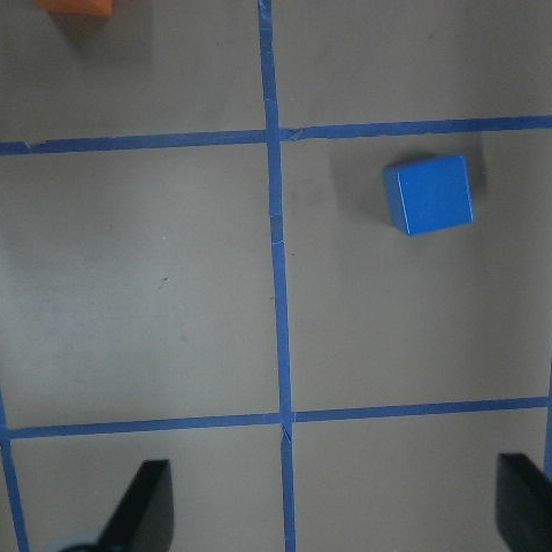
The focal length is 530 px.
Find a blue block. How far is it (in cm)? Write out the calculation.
Pixel: (429, 194)
Edge pixels: (388, 202), (469, 188)
Span in pixels = √((469 - 388)² + (202 - 188)²) = 82 px
Actual span ≈ 5.9 cm
Depth = focal length · actual span / span in pixels = 530 · 5.9 / 82 = 38.1 cm
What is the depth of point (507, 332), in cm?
45.9
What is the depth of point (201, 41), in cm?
39.8
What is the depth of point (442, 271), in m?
0.444
